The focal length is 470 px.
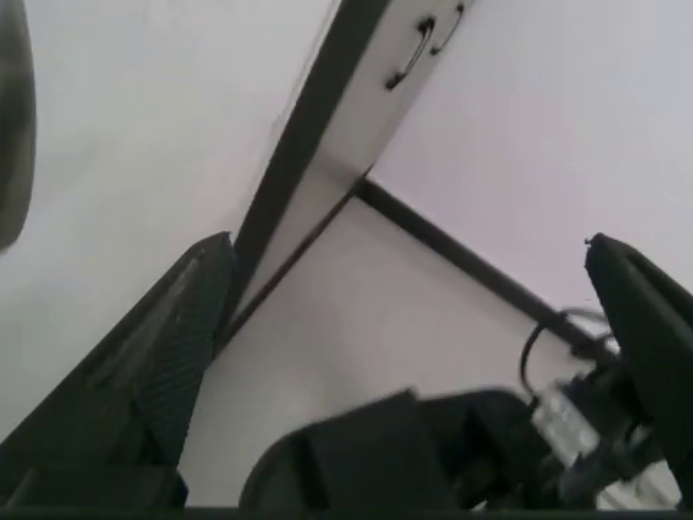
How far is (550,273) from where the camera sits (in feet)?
3.83

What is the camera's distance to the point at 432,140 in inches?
43.24

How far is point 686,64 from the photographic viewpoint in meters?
0.85

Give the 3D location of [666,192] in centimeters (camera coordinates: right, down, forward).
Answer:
(69.8, -14.7, 97.2)

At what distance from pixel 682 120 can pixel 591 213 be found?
25.6cm

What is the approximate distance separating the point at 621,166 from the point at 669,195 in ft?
0.40

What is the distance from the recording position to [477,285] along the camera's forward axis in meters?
1.27

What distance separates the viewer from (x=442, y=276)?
4.014 ft

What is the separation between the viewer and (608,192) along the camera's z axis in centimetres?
101.5

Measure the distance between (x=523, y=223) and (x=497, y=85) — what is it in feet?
1.09

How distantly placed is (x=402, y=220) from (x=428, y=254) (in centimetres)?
11.8

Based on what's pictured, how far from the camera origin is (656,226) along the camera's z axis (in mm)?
1015

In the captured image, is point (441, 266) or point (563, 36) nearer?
point (563, 36)

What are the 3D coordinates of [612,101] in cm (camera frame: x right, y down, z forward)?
(54.6, -32.4, 92.2)

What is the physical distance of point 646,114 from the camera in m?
0.91

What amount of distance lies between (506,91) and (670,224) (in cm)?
47.9

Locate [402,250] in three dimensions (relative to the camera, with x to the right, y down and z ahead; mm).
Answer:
(145, -24, 1194)

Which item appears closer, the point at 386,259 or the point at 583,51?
the point at 583,51

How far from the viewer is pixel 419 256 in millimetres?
1224

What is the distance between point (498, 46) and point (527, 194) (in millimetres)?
335
